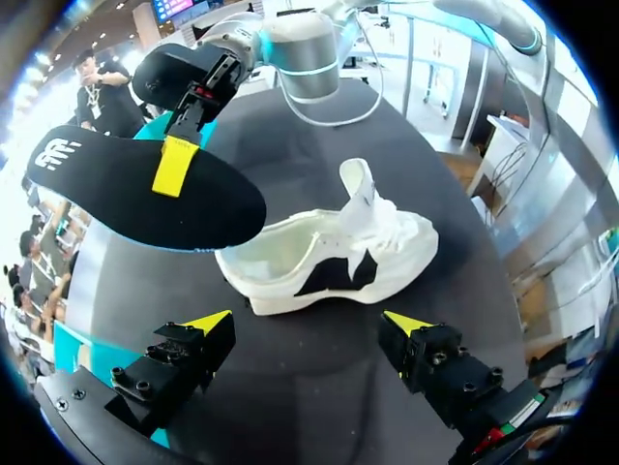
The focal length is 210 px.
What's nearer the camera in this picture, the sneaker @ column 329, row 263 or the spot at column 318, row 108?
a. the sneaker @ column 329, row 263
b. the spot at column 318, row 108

a.

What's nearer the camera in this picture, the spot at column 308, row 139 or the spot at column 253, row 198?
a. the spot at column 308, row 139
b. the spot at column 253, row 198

b.

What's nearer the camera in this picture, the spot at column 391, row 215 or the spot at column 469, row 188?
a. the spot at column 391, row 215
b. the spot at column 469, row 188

a.

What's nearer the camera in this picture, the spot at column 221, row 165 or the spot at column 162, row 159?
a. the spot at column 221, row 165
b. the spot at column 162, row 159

b.

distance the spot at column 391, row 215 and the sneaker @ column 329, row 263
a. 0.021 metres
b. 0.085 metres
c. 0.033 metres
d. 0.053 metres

b.

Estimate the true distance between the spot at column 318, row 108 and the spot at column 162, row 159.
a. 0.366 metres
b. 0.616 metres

b.

